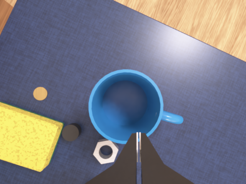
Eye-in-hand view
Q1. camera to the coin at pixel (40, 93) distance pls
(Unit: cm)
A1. about 29.9 centimetres

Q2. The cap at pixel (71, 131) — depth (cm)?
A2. about 28.1 centimetres

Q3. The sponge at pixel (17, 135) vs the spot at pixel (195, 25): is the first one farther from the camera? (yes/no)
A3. no

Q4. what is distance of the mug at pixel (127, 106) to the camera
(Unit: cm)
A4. about 29.7 centimetres

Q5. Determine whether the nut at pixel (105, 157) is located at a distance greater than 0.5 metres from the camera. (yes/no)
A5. no

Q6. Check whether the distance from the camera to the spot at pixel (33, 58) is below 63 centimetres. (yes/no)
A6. yes

